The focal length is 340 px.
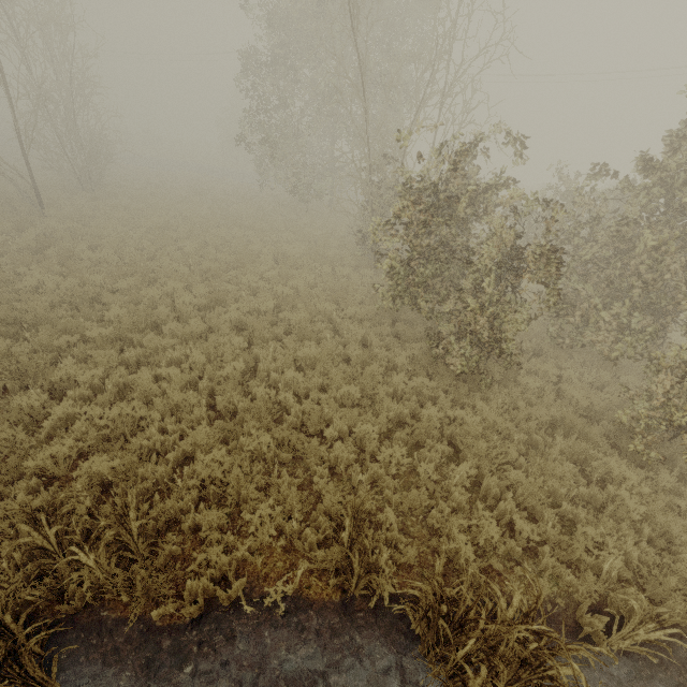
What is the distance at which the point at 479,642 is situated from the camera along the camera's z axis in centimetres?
316

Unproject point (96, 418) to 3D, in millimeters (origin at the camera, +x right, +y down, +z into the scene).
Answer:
(-4361, 1315, 6055)

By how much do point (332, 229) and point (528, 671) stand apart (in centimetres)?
1912

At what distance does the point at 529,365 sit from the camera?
9.16 metres

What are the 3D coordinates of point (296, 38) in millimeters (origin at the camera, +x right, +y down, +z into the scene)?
(-2362, -15447, 17375)

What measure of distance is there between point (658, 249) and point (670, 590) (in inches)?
235

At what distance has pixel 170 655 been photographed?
3.87 metres

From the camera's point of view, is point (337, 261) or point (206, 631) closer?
point (206, 631)

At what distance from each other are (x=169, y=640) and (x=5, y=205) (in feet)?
69.8

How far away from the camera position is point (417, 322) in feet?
34.9

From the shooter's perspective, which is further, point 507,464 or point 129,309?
point 129,309

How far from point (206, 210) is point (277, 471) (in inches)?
729

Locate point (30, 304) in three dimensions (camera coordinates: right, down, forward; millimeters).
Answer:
(-7999, -1002, 8781)

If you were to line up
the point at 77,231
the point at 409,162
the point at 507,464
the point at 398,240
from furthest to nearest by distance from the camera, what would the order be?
the point at 409,162, the point at 77,231, the point at 398,240, the point at 507,464

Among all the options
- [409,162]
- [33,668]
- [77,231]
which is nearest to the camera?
[33,668]

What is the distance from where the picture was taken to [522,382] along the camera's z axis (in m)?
8.36

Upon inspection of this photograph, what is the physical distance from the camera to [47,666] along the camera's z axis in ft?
12.2

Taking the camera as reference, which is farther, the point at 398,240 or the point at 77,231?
the point at 77,231

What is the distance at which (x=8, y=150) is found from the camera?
33000mm

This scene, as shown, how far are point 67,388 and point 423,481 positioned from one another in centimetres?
734

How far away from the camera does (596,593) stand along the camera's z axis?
4.54 metres

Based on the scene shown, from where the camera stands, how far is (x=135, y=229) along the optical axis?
53.1 feet

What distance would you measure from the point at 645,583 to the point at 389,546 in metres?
3.61
